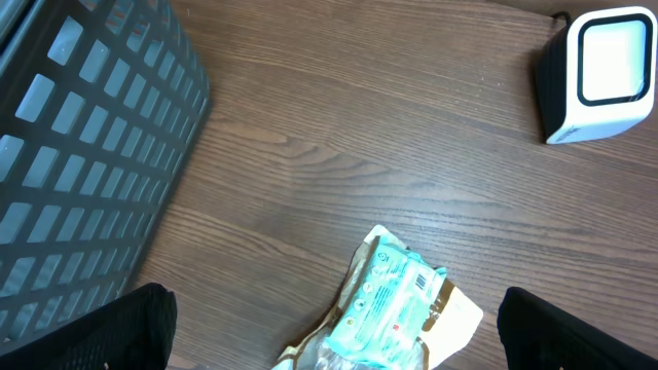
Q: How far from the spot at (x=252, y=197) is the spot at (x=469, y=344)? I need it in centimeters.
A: Around 30.2cm.
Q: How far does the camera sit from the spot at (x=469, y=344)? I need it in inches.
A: Around 14.6in.
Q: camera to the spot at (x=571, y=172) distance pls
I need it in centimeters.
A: Around 39.6cm.
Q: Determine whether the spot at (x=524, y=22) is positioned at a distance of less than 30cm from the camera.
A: No.
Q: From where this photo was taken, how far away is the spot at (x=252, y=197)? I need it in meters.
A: Around 0.409m.
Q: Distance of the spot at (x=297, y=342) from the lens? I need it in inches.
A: Around 15.0in.
